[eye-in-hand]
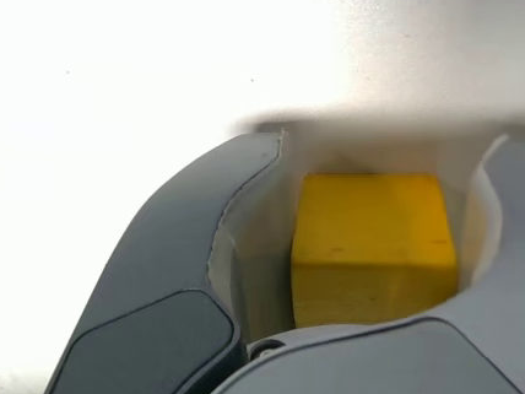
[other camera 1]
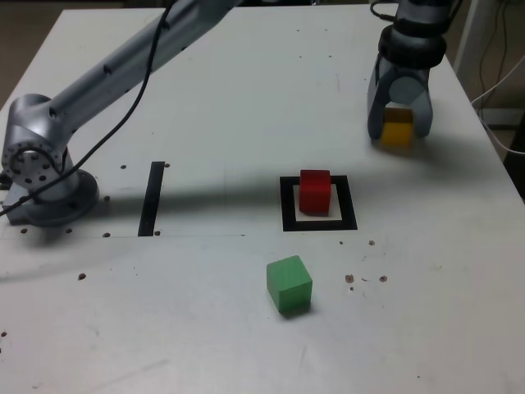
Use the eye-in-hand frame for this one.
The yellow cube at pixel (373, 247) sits 5 in from the camera.
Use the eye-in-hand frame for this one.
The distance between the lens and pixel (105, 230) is 7 in.
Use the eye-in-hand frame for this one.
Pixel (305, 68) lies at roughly 5 in from the camera.
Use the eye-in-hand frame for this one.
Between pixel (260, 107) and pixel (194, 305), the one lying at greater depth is pixel (260, 107).
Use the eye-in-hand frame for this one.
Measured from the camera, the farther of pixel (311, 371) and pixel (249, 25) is pixel (249, 25).
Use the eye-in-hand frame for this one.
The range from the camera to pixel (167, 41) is 5 in.
